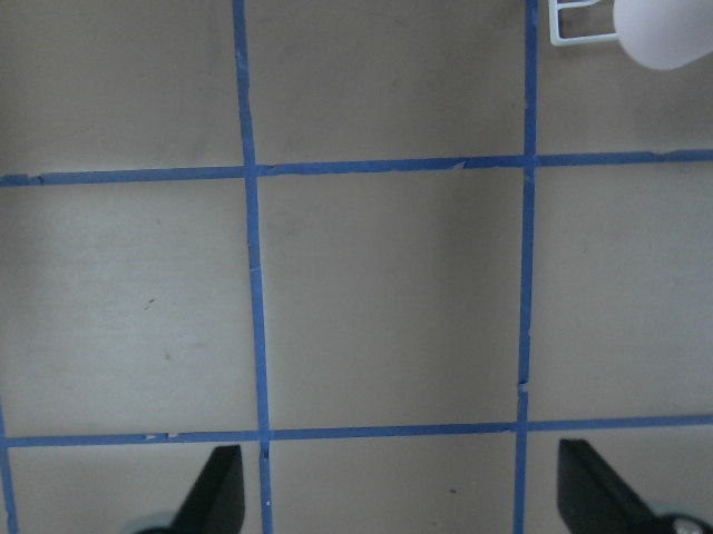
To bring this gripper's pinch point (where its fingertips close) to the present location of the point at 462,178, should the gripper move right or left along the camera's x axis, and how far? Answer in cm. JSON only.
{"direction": "right", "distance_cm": 7.7}

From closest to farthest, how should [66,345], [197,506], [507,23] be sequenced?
[197,506] < [507,23] < [66,345]

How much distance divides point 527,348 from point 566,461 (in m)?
0.341

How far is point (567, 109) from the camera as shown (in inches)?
17.07

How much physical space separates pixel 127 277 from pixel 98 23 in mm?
211

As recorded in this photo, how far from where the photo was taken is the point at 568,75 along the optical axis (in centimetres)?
42.9

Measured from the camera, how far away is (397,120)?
1.426 feet

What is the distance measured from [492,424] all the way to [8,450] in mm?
450

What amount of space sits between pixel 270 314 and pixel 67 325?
181 mm

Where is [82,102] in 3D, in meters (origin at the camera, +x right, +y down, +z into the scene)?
(-0.230, -0.137, 0.432)

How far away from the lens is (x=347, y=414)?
47.5cm

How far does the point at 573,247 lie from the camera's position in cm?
45.1

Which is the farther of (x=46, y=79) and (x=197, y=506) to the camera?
(x=46, y=79)

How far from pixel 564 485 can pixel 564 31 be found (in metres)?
0.395

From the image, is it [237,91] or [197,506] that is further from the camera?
[237,91]

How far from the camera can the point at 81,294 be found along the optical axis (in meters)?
0.457

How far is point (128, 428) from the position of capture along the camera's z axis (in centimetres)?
47.6

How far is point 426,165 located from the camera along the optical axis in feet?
1.445

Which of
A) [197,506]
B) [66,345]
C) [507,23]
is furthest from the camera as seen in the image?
[66,345]

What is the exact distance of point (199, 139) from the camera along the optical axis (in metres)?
0.437

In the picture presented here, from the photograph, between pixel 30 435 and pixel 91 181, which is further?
pixel 30 435

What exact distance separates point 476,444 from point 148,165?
0.383 m

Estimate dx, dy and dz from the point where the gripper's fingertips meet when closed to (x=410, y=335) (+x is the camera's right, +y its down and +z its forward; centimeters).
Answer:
(3.4, 0.4, 30.3)

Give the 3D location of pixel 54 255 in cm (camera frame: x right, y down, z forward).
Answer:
(-26.6, -1.0, 45.1)

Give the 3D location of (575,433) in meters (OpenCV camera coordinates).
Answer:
(0.200, 0.154, 0.478)

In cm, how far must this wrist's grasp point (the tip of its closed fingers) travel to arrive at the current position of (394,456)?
34.3

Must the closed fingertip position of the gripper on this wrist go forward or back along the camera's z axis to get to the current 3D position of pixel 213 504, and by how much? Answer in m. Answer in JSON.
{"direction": "back", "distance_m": 0.044}
